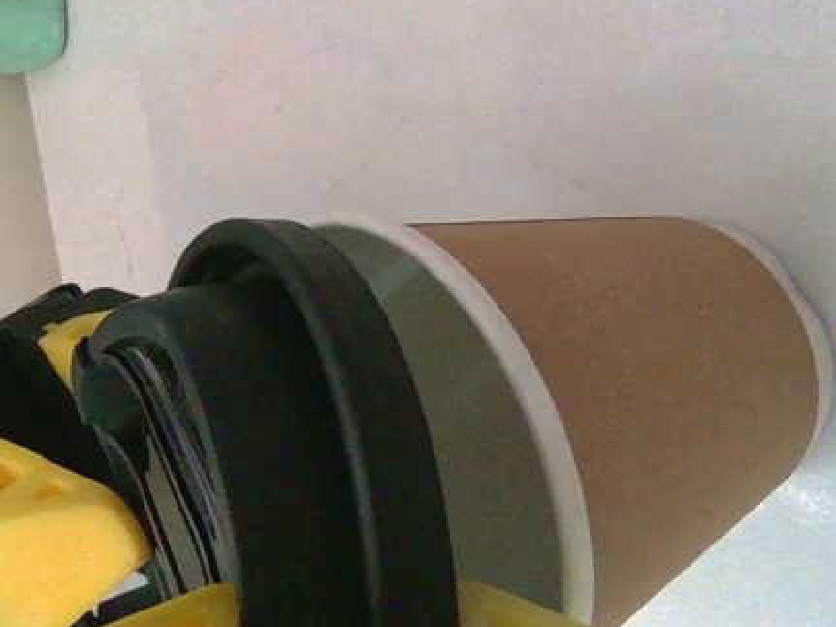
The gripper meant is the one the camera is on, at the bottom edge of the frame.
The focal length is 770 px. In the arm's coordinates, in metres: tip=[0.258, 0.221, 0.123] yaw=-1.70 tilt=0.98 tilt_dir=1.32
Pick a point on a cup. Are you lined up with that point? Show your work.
Cup: at (623, 377)
Spot straight below the gripper: (785, 417)
Offset right in the image ~ 0.002 m
Offset up in the image ~ 0.022 m
Image right, in the arm's axes = (cos(yaw), sin(yaw)) = (cos(-1.70), sin(-1.70)) = (-0.129, -0.992)
Image up, in the arm's axes = (-sin(yaw), cos(yaw)) = (0.992, -0.129)
Move = offset right * image right + offset up * image up = 0.002 * (-0.129, -0.992) + 0.022 * (0.992, -0.129) = (0.022, -0.005) m
Goal = tip + move = (0.258, 0.221) + (0.022, -0.005) = (0.280, 0.216) m
Distance to move = sqrt(0.022**2 + (-0.005)**2) = 0.023 m
Lined up (within 0.02 m)? 0.023 >= 0.02, so no
